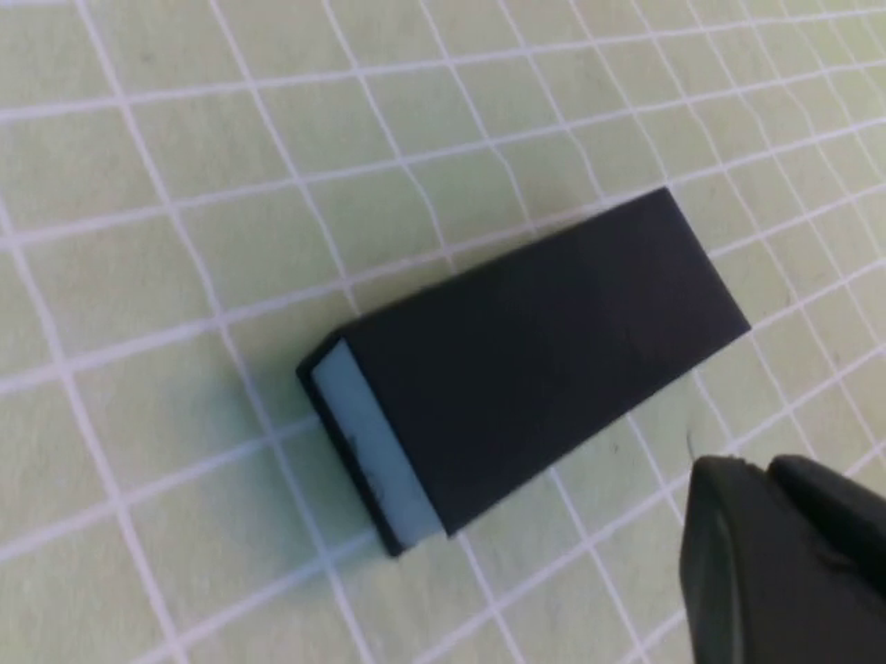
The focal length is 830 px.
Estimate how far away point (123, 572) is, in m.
0.220
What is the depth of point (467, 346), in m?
0.256
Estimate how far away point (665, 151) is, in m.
0.406
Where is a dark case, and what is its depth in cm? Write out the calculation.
Position in the image: (493, 370)
Endpoints: (480, 267), (573, 446)
Size in the image = √((573 - 480)² + (446 - 267)²) = 202 px
True size ≈ 6.4 cm
Depth = focal length × true size / size in the image = 830 × 6.4 / 202 = 26.3 cm
